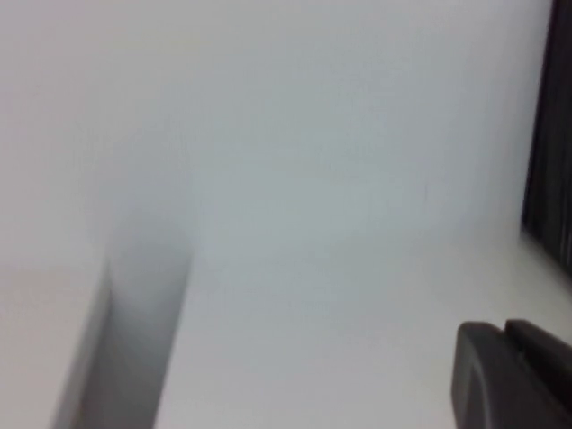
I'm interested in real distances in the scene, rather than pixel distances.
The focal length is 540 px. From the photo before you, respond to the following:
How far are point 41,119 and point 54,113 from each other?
0.015 metres

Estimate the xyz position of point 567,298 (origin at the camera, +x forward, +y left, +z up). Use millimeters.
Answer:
(492, -252, -76)

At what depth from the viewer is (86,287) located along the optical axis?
55.2 centimetres

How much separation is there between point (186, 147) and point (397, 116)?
22.7cm

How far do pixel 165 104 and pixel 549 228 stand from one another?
417mm

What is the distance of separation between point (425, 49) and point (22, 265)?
0.485 meters

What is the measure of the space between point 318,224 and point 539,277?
23.5 centimetres

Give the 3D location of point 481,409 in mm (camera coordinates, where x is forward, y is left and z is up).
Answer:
(92, -33, -33)

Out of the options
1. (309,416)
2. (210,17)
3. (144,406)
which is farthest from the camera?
(144,406)

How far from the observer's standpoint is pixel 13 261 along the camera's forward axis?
61.6 centimetres

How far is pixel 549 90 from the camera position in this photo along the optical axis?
550 mm

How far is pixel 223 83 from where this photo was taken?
554mm

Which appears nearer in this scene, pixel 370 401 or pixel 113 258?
pixel 370 401

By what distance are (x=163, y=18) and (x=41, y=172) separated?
211 millimetres

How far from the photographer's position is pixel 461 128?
58.8 centimetres

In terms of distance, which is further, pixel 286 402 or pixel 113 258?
pixel 113 258

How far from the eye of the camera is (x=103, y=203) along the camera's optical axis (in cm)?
60.4

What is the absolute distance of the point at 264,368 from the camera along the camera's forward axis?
0.432m

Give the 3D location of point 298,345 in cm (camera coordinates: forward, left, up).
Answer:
(45.3, -1.1, -11.0)

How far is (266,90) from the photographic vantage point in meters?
0.560

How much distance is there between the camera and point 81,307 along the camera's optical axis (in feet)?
1.716

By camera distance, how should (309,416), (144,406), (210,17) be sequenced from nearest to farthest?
(309,416), (210,17), (144,406)
